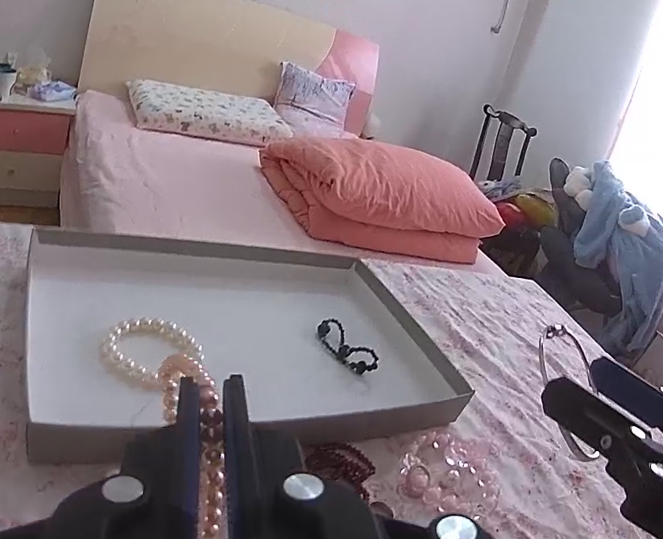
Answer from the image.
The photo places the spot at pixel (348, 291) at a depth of 1.7 ft.
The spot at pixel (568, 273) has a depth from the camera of 6.7 ft.
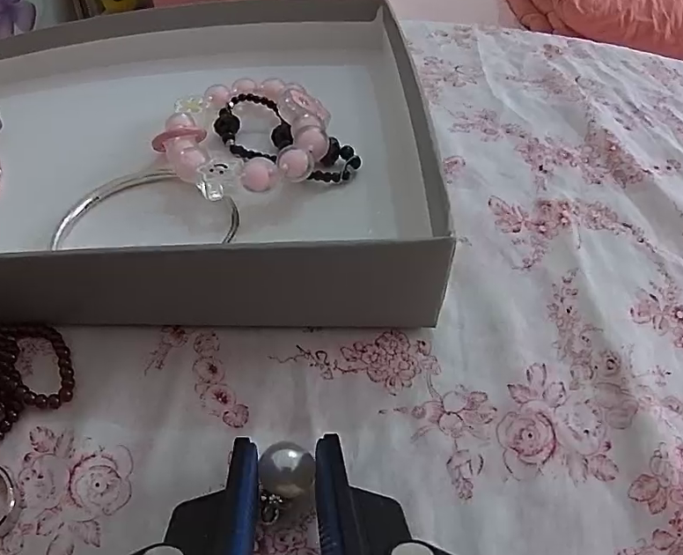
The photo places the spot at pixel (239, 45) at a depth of 0.9 ft.
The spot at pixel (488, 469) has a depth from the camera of 0.4 ft.
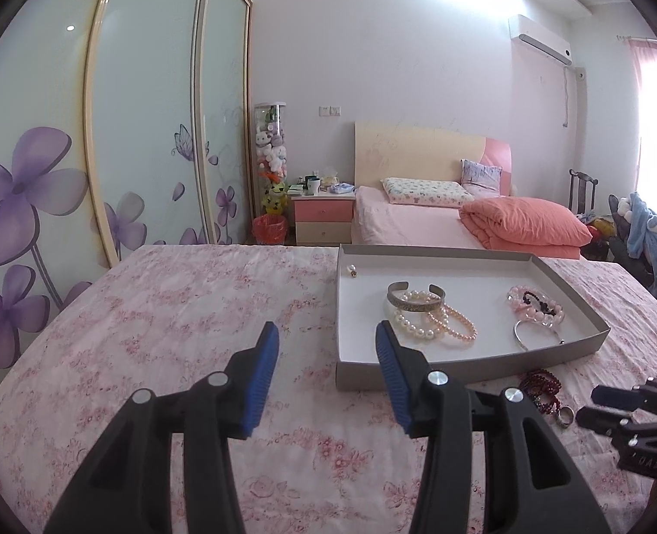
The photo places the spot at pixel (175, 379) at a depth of 0.6 ft.
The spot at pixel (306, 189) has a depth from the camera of 6.6 ft.
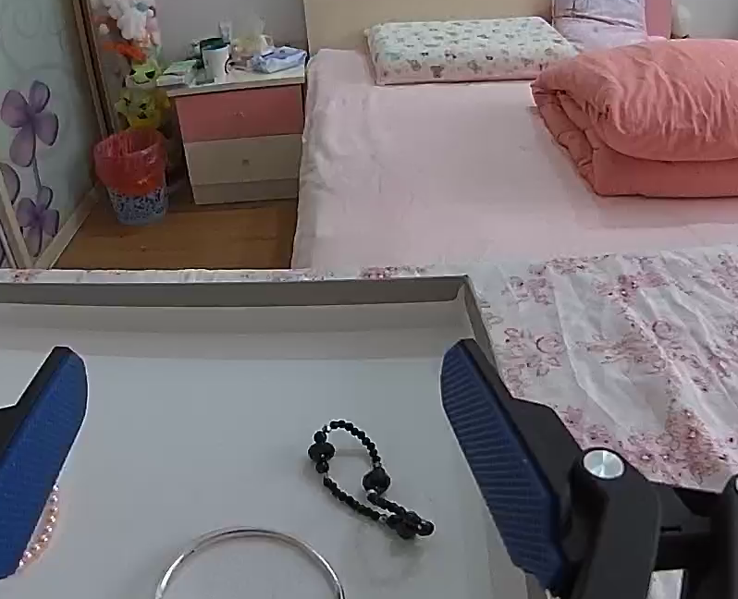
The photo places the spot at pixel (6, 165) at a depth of 4.6 ft.
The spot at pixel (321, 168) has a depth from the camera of 3.9 ft.
